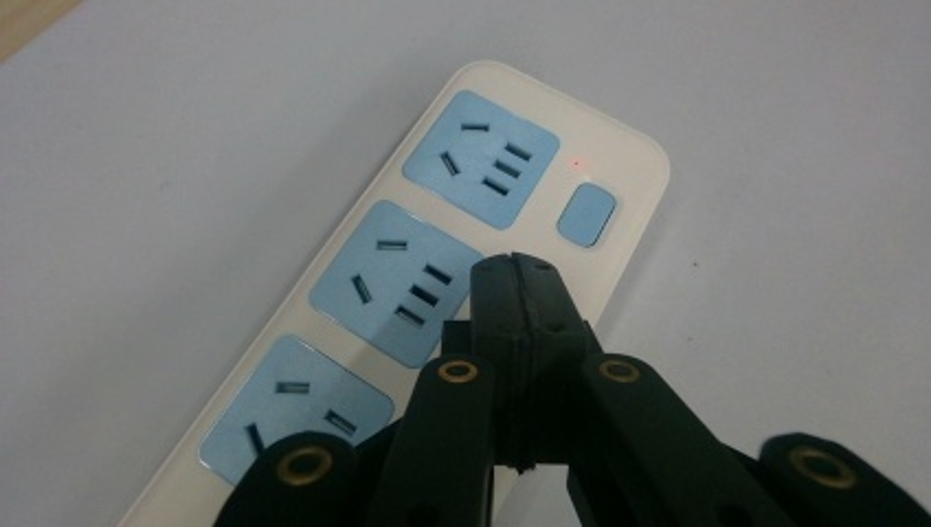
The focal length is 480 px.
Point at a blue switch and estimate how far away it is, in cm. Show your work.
Position in the image: (589, 209)
Edges: (569, 205), (605, 225)
Size in the image = √((605 - 569)² + (225 - 205)²) = 41 px
Real size ≈ 1.1 cm
Distance from the camera = focal length × real size / size in the image = 480 × 1.1 / 41 = 12.9 cm
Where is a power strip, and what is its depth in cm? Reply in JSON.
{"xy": [519, 174], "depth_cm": 13.2}
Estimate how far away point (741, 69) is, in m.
0.181
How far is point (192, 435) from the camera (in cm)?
10.9
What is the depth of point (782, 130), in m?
0.173
